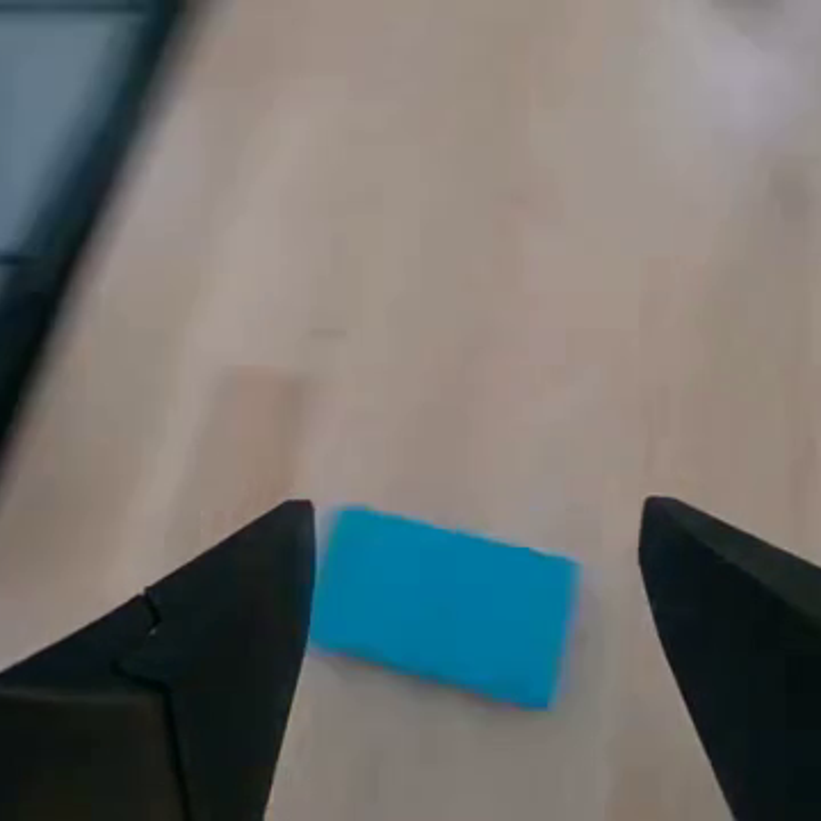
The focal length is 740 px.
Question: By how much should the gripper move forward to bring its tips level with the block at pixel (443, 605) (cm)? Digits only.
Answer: 5.5

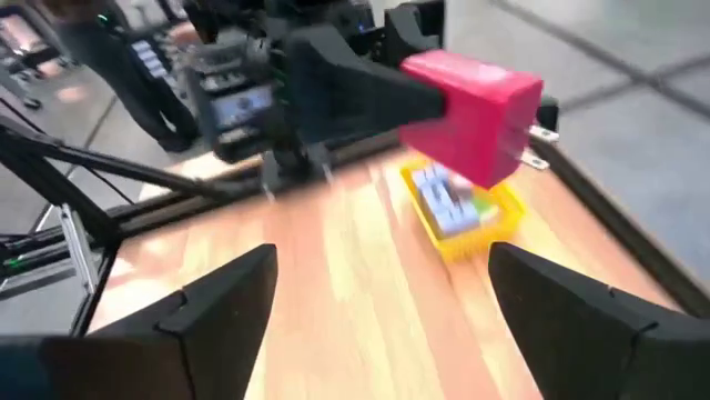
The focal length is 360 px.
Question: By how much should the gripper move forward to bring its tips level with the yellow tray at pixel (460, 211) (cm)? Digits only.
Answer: 29.6

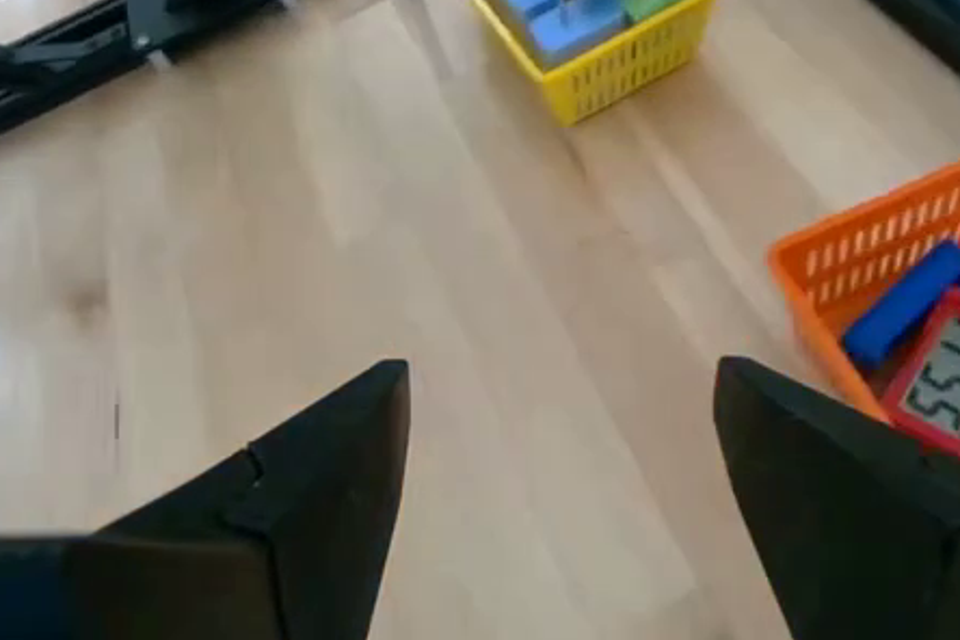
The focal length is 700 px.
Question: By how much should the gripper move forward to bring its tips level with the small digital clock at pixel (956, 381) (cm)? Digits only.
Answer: 13.1

